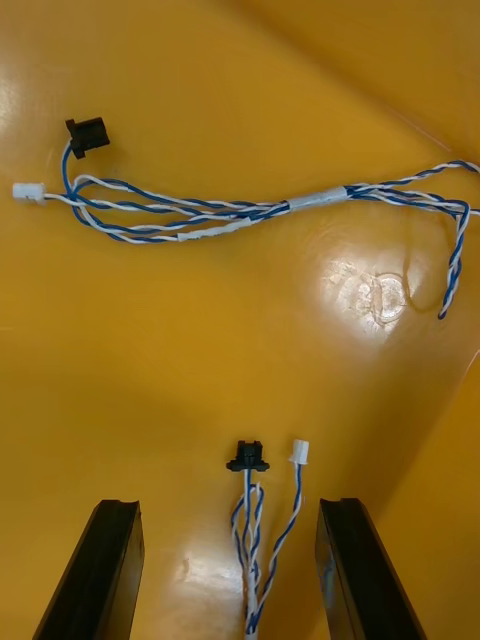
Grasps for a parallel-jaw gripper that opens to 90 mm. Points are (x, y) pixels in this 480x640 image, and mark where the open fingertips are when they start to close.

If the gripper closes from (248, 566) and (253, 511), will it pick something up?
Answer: No

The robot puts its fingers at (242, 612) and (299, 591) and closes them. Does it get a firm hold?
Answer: No

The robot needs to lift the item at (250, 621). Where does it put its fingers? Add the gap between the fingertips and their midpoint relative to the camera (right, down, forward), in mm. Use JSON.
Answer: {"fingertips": [[214, 549], [286, 535]], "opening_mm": 28, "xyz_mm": [7, 84, 148]}

